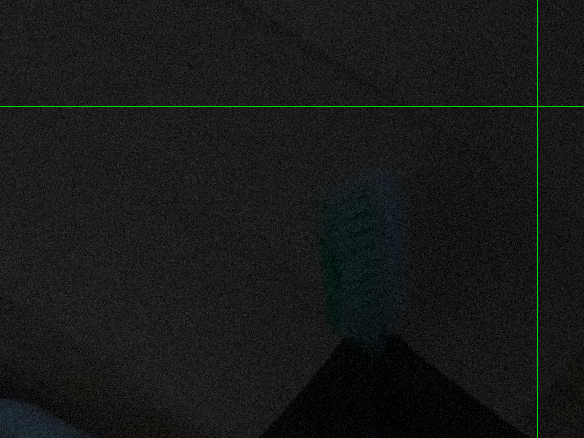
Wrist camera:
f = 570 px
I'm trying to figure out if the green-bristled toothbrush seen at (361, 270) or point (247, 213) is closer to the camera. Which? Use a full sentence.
Of point (247, 213) and the green-bristled toothbrush seen at (361, 270), the one nearer the lens is the green-bristled toothbrush seen at (361, 270).
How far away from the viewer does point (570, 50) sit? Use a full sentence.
From the lens, point (570, 50) is about 10.5 centimeters away.
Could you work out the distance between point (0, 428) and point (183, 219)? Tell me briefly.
Straight-line distance, point (0, 428) to point (183, 219): 8.8 centimeters.
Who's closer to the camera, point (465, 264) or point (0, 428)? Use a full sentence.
Comparing point (465, 264) and point (0, 428), the smaller distance from the camera belongs to point (465, 264).
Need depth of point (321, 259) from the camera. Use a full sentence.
Measured from the camera, point (321, 259) is 12.5 centimeters away.
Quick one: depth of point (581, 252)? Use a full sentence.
The distance from the camera to point (581, 252) is 11.1 centimeters.
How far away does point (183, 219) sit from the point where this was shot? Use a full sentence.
Point (183, 219) sits 13.4 centimeters from the camera.
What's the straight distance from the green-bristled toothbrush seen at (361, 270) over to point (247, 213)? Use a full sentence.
Point (247, 213) lies at a distance from the green-bristled toothbrush seen at (361, 270) of about 3.3 centimeters.
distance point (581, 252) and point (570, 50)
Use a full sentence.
A string stretched from point (581, 252) to point (570, 50) would measure 3.9 centimeters.
